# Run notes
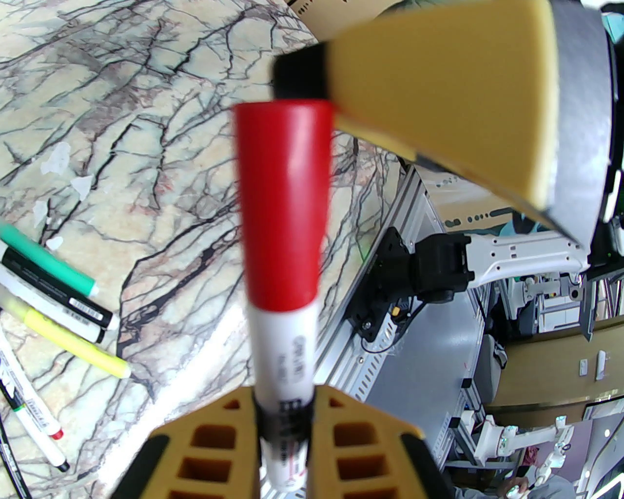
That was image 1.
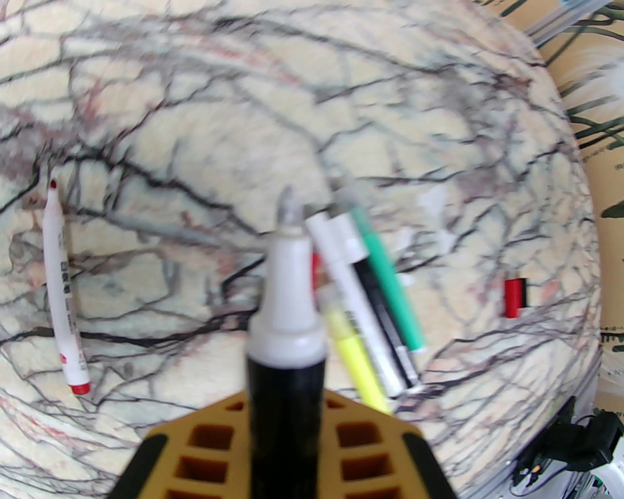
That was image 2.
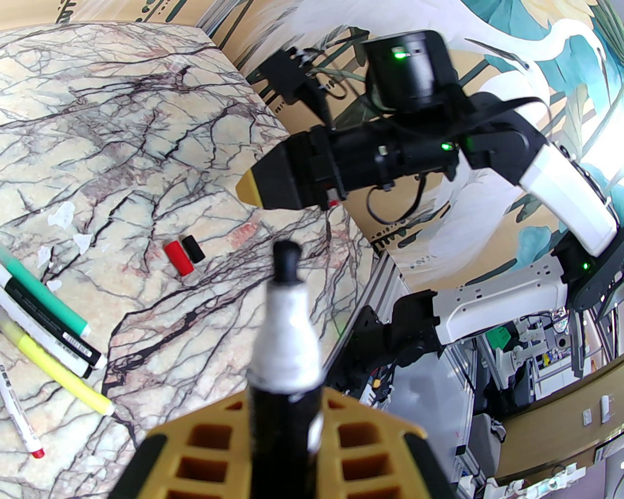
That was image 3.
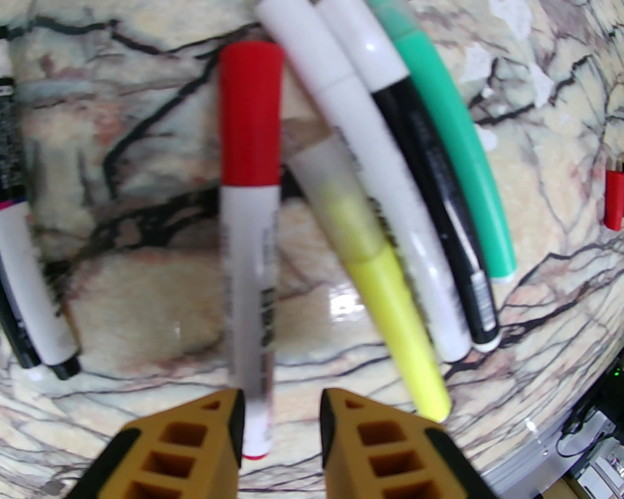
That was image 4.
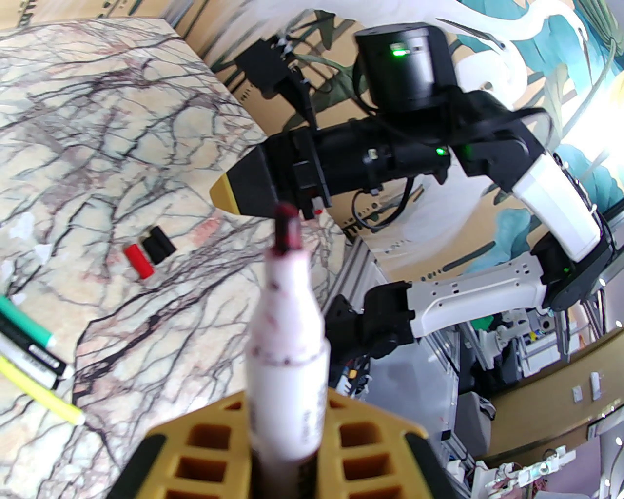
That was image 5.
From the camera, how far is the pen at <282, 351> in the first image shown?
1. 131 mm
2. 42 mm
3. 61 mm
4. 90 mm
3. 61 mm

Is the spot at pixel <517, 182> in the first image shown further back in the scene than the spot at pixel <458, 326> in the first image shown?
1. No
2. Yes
1. No

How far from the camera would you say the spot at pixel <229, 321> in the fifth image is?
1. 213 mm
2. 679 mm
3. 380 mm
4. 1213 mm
3. 380 mm

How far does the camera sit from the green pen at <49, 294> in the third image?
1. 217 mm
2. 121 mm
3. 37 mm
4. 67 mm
1. 217 mm

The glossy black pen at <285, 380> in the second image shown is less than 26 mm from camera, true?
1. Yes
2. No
2. No

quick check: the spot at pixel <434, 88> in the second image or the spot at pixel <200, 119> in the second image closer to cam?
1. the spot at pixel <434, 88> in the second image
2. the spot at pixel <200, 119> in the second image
2. the spot at pixel <200, 119> in the second image

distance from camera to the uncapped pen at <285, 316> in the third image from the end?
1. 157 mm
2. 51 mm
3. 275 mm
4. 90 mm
2. 51 mm

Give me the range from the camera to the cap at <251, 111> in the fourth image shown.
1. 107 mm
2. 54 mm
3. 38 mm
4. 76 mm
4. 76 mm

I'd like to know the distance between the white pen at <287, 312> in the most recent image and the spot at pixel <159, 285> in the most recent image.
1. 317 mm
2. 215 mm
1. 317 mm

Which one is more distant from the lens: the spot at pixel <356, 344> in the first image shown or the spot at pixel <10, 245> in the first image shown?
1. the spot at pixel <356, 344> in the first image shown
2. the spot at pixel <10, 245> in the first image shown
1. the spot at pixel <356, 344> in the first image shown

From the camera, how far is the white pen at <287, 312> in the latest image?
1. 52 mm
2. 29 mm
1. 52 mm

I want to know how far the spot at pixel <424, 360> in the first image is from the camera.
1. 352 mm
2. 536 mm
2. 536 mm

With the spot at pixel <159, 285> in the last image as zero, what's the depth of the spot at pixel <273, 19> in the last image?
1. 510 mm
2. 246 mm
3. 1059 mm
2. 246 mm

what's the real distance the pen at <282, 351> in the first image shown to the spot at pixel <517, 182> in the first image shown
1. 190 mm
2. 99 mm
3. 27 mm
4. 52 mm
4. 52 mm

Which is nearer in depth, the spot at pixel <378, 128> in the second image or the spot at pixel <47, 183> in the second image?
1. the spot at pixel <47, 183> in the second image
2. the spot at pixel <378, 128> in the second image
1. the spot at pixel <47, 183> in the second image

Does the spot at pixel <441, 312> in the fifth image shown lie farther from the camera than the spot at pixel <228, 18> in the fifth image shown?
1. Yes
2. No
2. No

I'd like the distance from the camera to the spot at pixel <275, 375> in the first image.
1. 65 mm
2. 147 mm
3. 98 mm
1. 65 mm

